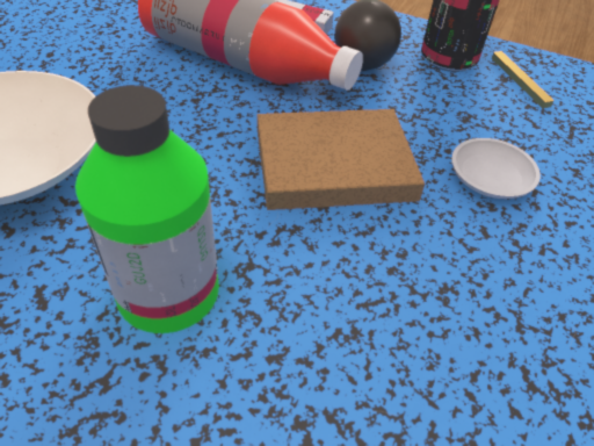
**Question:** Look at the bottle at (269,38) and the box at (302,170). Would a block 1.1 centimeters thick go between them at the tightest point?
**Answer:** yes

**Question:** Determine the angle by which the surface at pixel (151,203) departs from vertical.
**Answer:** ~33°

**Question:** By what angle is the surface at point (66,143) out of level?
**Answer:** ~33°

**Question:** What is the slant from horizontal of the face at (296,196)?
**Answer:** ~89°

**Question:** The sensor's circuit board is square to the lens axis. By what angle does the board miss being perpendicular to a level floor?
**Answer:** ~48°

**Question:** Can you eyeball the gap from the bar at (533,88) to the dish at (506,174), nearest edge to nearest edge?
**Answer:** ~7.8 centimeters

